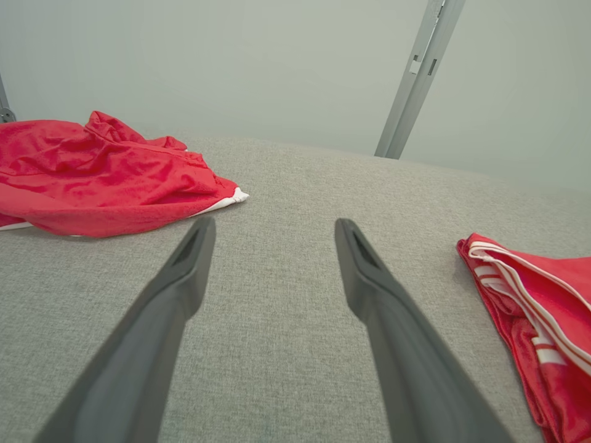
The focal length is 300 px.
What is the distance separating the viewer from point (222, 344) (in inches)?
7.28

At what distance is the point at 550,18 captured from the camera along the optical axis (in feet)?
2.154

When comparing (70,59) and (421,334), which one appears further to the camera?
(70,59)

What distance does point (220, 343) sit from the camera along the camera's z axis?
0.185 metres

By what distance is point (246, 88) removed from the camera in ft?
2.287

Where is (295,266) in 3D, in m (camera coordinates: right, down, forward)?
(0.000, 0.035, 0.244)

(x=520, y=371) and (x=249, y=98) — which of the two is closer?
(x=520, y=371)

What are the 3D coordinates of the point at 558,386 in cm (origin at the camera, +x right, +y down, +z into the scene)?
(16.1, 10.2, 19.6)

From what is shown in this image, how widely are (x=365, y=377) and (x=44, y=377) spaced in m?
0.184

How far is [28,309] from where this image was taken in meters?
0.171

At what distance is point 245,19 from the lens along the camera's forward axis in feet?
2.023

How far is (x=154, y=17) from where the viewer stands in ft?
1.958

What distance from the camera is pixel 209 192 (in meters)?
0.278

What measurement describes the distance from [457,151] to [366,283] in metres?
0.876

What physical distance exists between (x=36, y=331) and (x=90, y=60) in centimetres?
72.1

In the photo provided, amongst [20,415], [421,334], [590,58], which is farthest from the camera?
[590,58]

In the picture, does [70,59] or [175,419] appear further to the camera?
[70,59]

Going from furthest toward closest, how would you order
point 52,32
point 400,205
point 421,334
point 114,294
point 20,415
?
point 52,32 > point 400,205 > point 114,294 > point 20,415 > point 421,334

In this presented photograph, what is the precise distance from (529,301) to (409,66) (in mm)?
635

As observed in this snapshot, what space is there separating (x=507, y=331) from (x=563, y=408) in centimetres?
5.5

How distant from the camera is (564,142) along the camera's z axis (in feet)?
2.697

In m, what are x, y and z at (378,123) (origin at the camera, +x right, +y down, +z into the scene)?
(0.207, -0.247, 0.772)

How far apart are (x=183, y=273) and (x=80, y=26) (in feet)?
2.663
